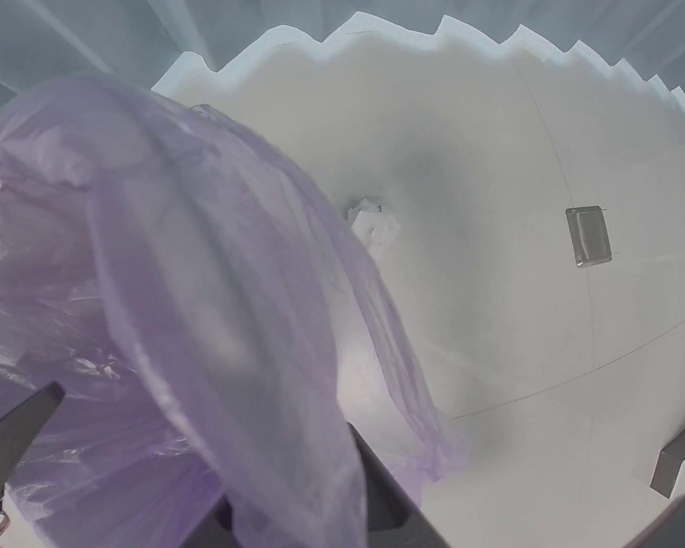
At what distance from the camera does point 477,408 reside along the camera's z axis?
1.383 ft

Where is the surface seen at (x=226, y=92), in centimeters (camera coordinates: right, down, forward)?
(-23.2, -38.3, 47.1)

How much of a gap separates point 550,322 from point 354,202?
0.422m

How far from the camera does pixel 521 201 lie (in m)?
0.451

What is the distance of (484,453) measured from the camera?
41.3 centimetres

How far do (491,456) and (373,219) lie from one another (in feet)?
1.585

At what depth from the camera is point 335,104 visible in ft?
1.530

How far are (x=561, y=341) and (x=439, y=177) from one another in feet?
1.261

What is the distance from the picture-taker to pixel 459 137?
1.511ft

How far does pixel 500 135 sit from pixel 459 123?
0.282ft

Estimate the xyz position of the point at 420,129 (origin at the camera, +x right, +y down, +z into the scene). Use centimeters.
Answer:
(14.6, -26.7, 46.2)

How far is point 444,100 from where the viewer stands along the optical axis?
467 mm

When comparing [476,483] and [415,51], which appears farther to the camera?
[415,51]

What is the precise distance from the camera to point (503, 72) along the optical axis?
1.552 feet

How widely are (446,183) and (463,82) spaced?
0.243m

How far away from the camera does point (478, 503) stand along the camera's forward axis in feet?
1.324

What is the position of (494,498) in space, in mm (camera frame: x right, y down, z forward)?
(323, 447, 404)

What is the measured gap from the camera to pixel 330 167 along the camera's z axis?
0.456 m

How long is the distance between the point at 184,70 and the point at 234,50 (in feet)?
0.489
